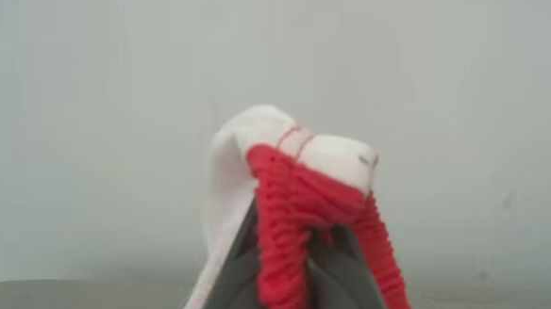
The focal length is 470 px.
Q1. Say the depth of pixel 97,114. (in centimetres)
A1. 53.7 centimetres or so.

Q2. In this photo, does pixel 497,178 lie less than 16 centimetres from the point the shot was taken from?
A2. no

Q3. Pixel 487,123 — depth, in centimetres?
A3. Depth: 36.6 centimetres.

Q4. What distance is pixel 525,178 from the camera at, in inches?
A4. Close to 14.9 inches.

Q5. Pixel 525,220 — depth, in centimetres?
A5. Depth: 39.8 centimetres.

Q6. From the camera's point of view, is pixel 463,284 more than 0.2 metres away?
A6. yes

